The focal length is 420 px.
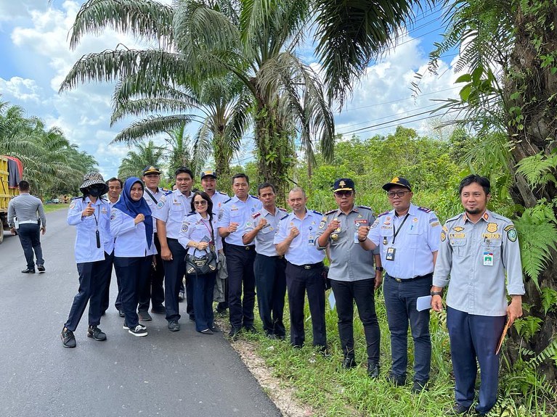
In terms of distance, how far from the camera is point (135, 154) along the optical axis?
135ft

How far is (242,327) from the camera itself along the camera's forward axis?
5.21m

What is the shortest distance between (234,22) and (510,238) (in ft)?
26.2

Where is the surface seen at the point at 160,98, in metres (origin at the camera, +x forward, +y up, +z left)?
(15.59, 4.09, 4.39)

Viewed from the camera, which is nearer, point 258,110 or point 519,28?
point 519,28

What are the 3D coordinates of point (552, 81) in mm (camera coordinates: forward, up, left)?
(2840, 858, -1849)

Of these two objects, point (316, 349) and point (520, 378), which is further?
point (316, 349)

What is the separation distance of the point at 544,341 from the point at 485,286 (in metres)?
0.56

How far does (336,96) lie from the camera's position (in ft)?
19.8

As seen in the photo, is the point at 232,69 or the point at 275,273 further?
the point at 232,69

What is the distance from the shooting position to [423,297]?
3.42 meters

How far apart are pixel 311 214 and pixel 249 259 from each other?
118cm

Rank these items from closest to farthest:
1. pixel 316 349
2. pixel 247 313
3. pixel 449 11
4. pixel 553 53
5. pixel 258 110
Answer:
1. pixel 553 53
2. pixel 449 11
3. pixel 316 349
4. pixel 247 313
5. pixel 258 110

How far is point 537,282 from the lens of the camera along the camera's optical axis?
2627mm

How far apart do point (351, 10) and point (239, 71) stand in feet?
14.9

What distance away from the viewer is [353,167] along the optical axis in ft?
84.5

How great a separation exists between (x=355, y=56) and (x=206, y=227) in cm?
293

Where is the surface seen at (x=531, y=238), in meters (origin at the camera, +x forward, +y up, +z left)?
(2.77, -0.20, -1.67)

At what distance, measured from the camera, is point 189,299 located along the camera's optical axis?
5.87 metres

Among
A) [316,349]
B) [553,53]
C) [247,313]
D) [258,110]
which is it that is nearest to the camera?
[553,53]

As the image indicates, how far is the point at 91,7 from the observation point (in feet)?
26.8

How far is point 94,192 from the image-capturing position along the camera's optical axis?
16.6 feet

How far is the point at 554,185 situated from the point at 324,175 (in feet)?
35.9
